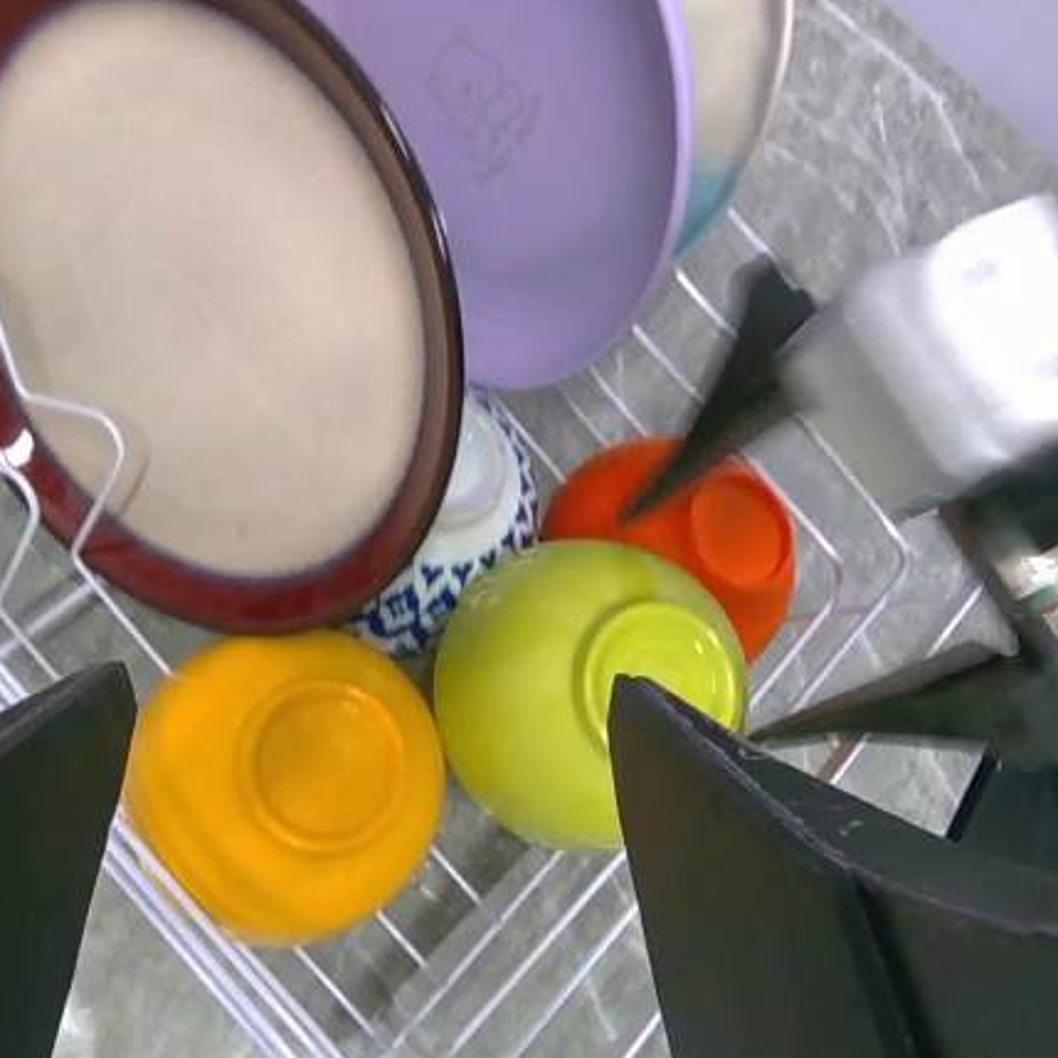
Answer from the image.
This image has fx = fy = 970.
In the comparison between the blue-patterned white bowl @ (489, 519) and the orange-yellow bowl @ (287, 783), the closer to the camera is the orange-yellow bowl.
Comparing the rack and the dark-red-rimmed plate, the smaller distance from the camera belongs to the dark-red-rimmed plate.
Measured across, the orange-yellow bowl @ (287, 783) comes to 9.8 cm.
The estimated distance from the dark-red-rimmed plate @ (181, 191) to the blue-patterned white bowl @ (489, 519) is 14.8 cm.
